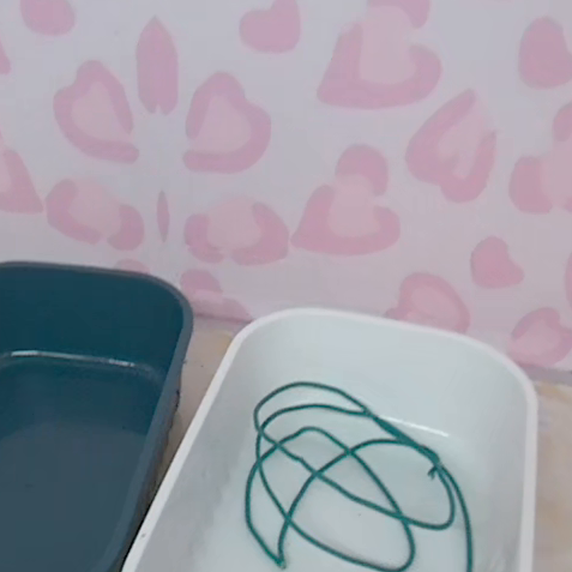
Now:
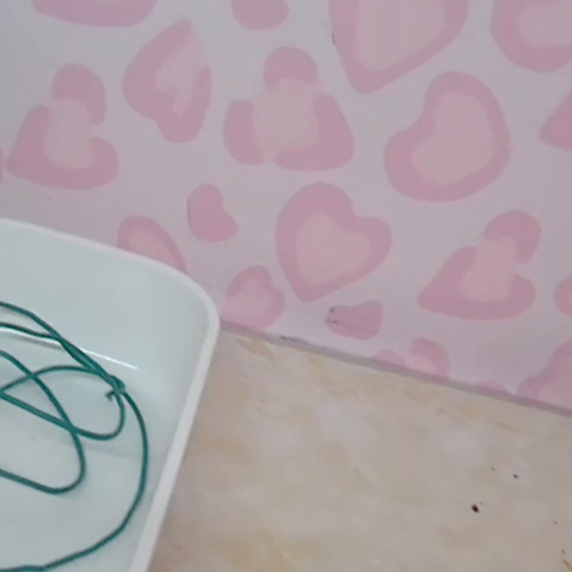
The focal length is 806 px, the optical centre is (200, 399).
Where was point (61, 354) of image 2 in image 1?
[373, 428]
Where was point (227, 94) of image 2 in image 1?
[513, 152]
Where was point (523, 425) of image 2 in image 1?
out of view
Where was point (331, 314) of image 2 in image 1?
out of view
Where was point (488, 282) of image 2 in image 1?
out of view
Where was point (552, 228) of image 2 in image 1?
out of view
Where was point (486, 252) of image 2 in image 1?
out of view
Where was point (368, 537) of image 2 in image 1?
out of view
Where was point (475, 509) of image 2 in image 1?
out of view
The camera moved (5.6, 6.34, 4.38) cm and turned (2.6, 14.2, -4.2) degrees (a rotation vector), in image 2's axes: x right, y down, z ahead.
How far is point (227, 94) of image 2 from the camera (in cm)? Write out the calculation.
In image 1: (513, 152)
Lens distortion: small, but non-square pixels can throw off triangulation
Estimated depth ~ 47.7 cm
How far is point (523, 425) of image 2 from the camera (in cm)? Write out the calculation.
In image 1: out of view, so can't triangulate
Estimated depth ~ 50.6 cm
